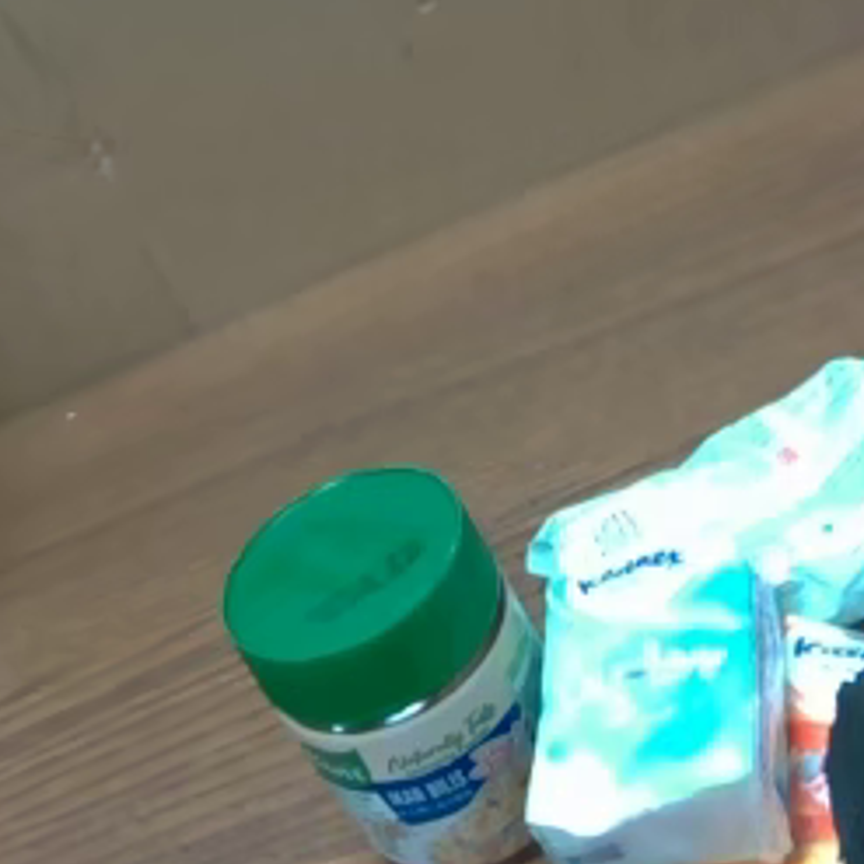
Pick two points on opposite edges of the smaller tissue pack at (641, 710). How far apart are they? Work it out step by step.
True size ≈ 4.9 cm
Edge pixels: (543, 710), (781, 710)
Size in the image = 781 − 543 = 238 px
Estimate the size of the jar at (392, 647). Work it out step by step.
True size ≈ 10.1 cm
Edge pixels: (300, 497), (517, 849)
Size in the image = √((517 − 300)² + (849 − 497)²) = 414 px
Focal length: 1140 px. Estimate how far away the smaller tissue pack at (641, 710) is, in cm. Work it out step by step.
Distance = focal length × true size ÷ size in the image = 1140 × 4.9 ÷ 238 = 23.5 cm
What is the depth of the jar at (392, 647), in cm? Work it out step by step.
Distance = focal length × true size ÷ size in the image = 1140 × 10.1 ÷ 414 = 27.8 cm
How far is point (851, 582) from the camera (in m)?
0.285
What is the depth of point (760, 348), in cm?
40.9
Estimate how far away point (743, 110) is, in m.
0.577
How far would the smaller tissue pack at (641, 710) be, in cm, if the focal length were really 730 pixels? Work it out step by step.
Distance = focal length × true size ÷ size in the image = 730 × 4.9 ÷ 238 = 15.0 cm
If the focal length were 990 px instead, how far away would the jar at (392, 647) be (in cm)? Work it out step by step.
Distance = focal length × true size ÷ size in the image = 990 × 10.1 ÷ 414 = 24.2 cm
